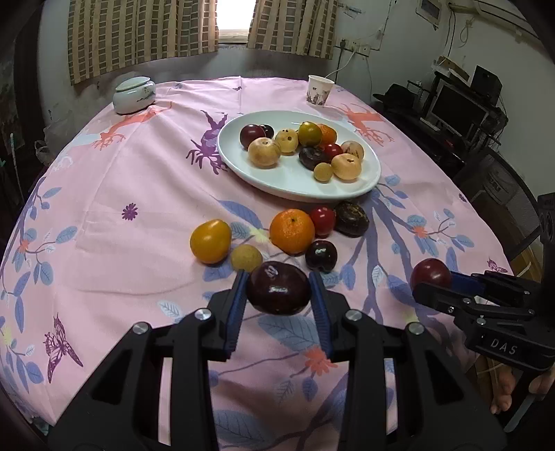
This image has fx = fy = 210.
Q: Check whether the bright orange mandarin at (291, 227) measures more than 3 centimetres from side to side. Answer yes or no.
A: Yes
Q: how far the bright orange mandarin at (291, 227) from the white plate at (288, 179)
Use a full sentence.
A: The distance from the bright orange mandarin at (291, 227) to the white plate at (288, 179) is 10.6 centimetres.
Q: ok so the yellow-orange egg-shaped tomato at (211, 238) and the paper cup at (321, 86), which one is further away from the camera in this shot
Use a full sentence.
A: Between the paper cup at (321, 86) and the yellow-orange egg-shaped tomato at (211, 238), the one that lies farther from the camera is the paper cup.
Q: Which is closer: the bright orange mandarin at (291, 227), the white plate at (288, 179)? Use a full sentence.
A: Of the two, the bright orange mandarin at (291, 227) and the white plate at (288, 179), the one nearest the camera is the bright orange mandarin.
